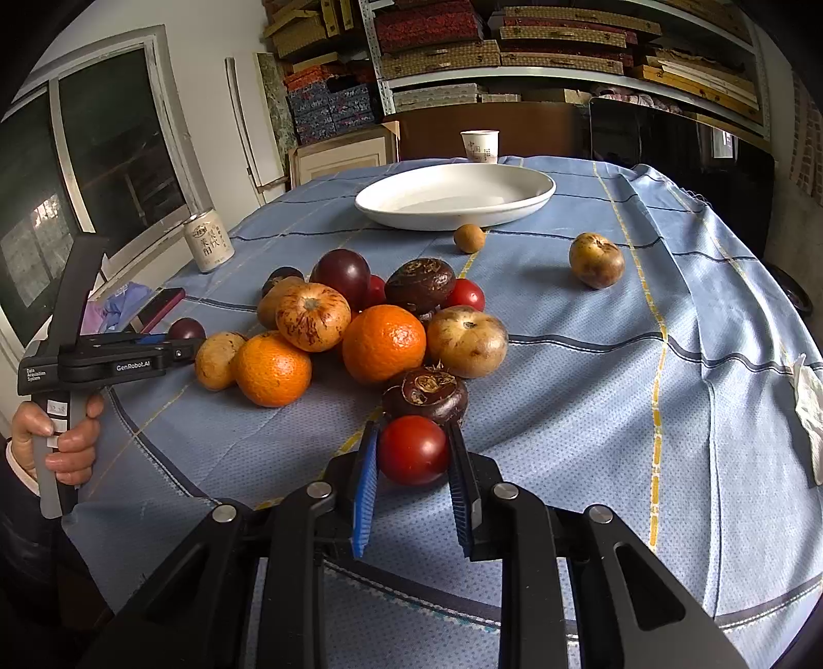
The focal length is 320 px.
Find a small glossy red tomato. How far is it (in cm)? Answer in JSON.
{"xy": [412, 451], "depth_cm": 10.4}
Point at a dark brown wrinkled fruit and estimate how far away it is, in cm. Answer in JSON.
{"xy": [426, 393], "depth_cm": 14.5}
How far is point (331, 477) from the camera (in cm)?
8.2
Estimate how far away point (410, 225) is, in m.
0.304
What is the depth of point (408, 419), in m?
0.115
